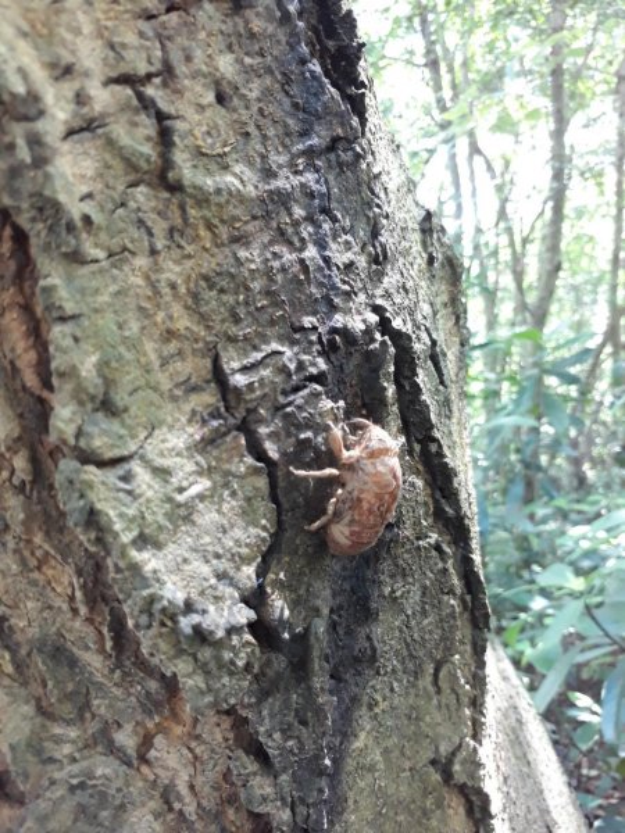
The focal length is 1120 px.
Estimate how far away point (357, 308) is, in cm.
25.3
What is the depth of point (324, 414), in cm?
24.5
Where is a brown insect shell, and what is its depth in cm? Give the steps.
Position in the image: (364, 490)
Edge pixels: (349, 554), (379, 426)
Size in the image = √((379 - 349)² + (554 - 426)²) = 131 px
Actual size ≈ 2.9 cm
Distance from the camera = focal length × actual size / size in the image = 1120 × 2.9 / 131 = 24.8 cm
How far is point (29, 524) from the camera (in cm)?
22.7
